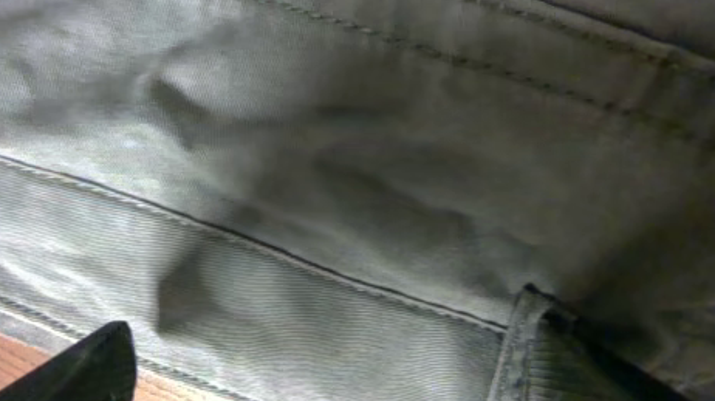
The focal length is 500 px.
Lining up with the grey cloth located at column 259, row 141 — what's the left/right and up/down move for the gripper? Roughly is fine.

2 centimeters to the left, 3 centimeters up

The grey cloth located at column 259, row 141 — how far ahead of the fingertips along the approach axis? Roughly is fine.

3 centimeters

